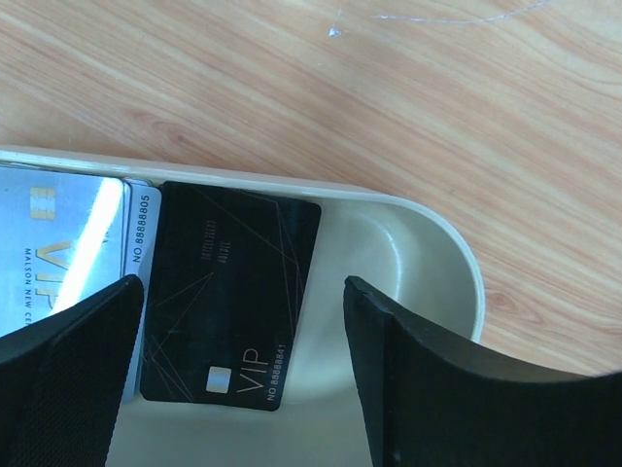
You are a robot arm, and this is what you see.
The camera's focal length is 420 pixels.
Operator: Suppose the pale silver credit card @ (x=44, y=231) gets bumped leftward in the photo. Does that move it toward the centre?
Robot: No
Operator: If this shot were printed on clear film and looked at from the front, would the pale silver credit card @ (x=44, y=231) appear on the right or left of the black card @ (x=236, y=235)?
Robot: Left
